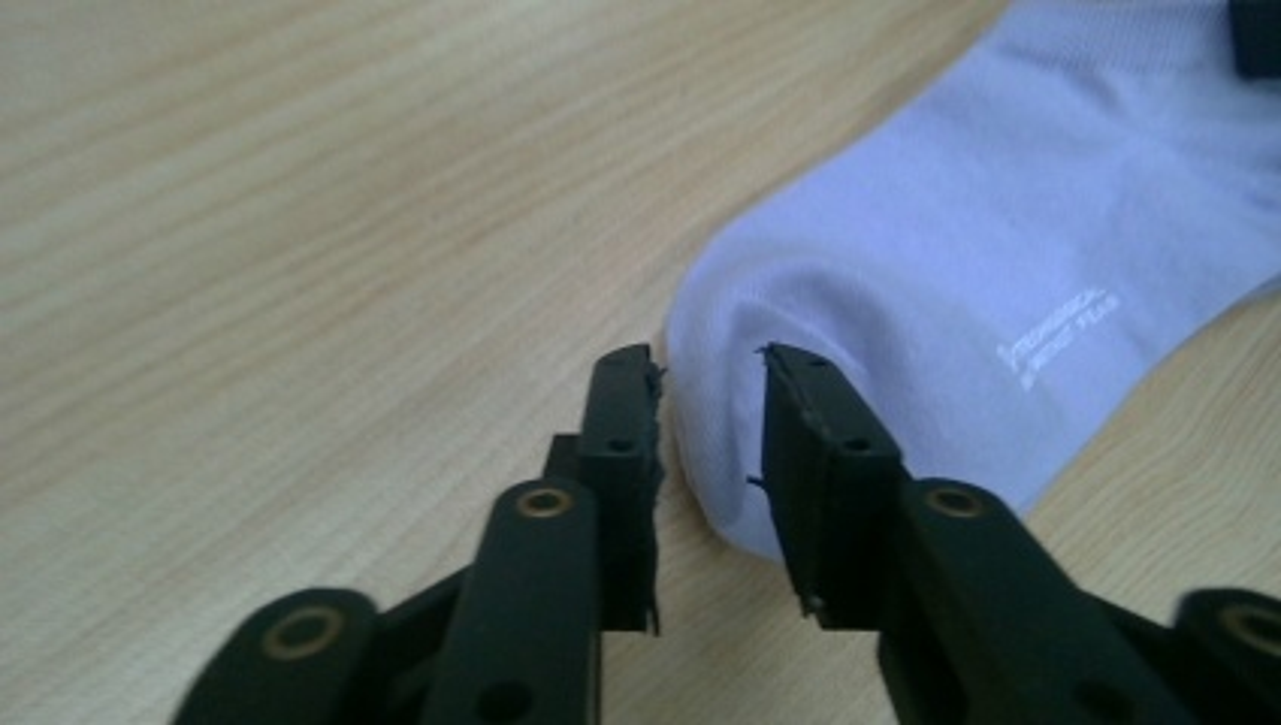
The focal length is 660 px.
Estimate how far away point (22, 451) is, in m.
0.12
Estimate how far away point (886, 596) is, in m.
0.07
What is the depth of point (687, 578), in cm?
12.4
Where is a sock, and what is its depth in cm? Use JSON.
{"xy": [995, 261], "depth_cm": 14.8}
